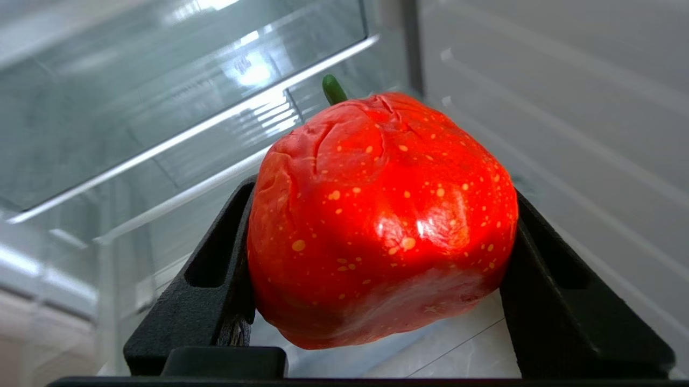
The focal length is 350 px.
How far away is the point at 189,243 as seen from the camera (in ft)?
1.636
